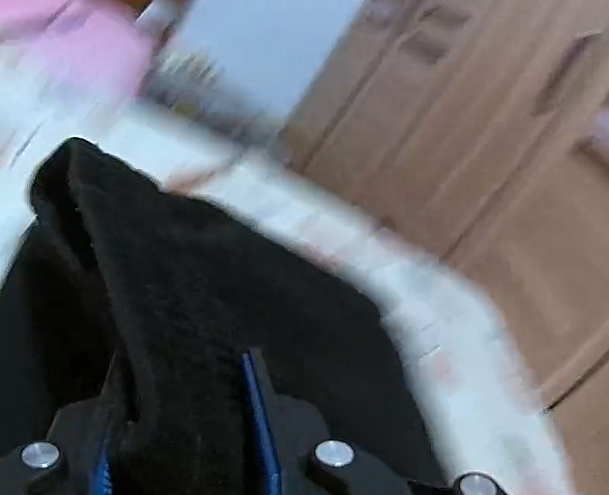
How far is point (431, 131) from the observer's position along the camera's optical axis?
114.9 centimetres

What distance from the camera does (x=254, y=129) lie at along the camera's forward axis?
1608 mm

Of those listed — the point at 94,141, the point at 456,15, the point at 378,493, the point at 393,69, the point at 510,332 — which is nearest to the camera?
the point at 378,493

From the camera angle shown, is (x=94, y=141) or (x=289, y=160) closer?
(x=94, y=141)

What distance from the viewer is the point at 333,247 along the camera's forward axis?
1.930ft

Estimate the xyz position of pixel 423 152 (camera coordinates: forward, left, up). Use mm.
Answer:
(1145, -301, 228)

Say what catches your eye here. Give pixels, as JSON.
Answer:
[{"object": "pants", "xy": [193, 280]}]

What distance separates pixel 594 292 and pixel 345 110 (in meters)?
1.10

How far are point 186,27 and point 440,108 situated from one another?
1.09 metres

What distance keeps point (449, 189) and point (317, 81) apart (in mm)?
1015

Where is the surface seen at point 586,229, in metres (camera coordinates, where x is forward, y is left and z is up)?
(0.704, -0.481, 0.029)

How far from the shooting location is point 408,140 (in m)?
1.22

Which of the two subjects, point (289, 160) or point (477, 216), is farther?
point (289, 160)

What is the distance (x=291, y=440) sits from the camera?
0.285 ft

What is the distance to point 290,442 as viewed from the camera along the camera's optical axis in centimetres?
8.6

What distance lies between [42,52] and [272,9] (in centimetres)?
113.3

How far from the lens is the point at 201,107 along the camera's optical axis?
1494 millimetres

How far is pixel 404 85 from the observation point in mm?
1320
